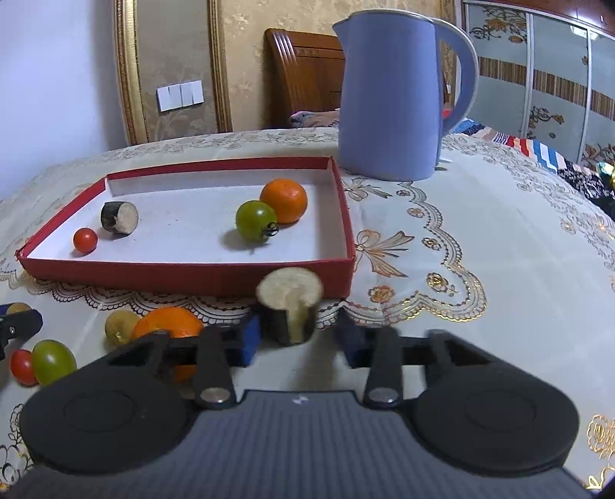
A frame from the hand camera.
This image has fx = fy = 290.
### Turn this photo 90° to the right: does the blue kettle end up above or below the small red tomato at [84, 240]?
Below.

### A point further along the ray from the green tomato at [255, 217] past the blue kettle lies on which side of the blue kettle, left or right?
Right.

